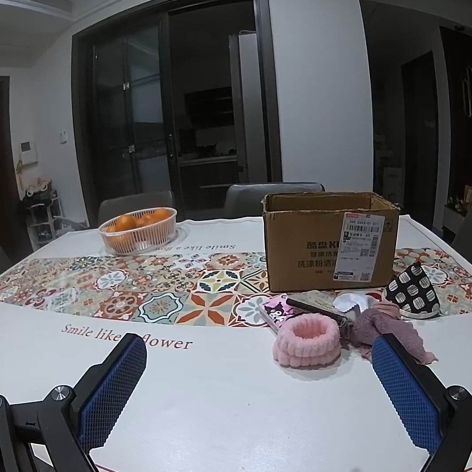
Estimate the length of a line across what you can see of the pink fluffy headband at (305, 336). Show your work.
Real span ≈ 6.9 cm
Opposite edges: (304, 313), (308, 367)
Span in pixels = √((308 − 304)² + (367 − 313)²) = 54 px
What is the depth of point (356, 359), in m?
0.328
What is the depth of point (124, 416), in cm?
25.8
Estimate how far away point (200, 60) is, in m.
3.007
